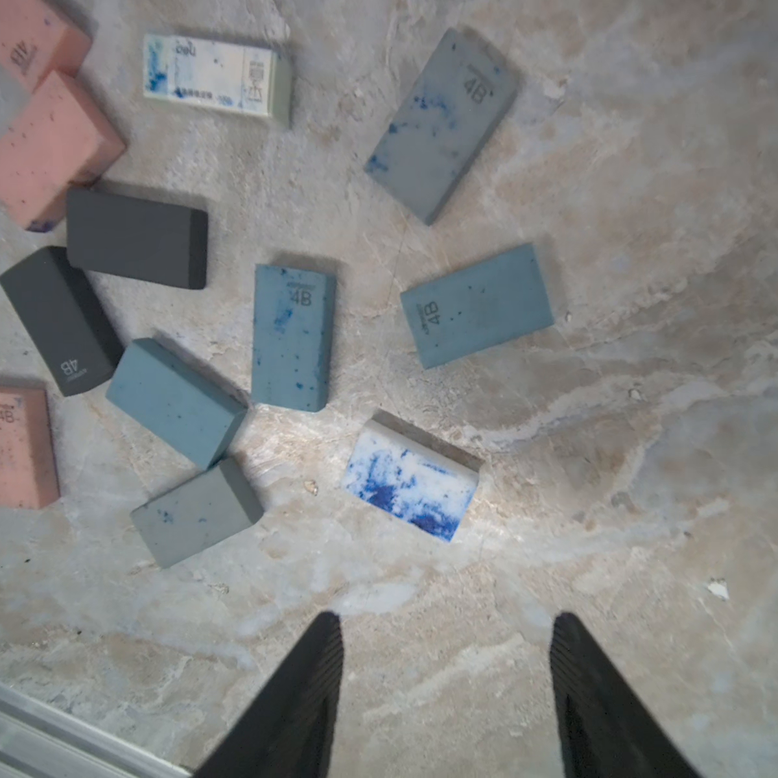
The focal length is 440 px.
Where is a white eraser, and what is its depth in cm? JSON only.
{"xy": [207, 74], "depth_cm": 13.1}
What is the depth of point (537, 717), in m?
0.177
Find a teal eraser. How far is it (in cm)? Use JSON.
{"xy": [177, 403], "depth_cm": 15.6}
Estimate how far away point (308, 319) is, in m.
0.145
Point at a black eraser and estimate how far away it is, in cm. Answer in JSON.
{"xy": [47, 290], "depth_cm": 15.3}
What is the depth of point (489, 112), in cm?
12.7
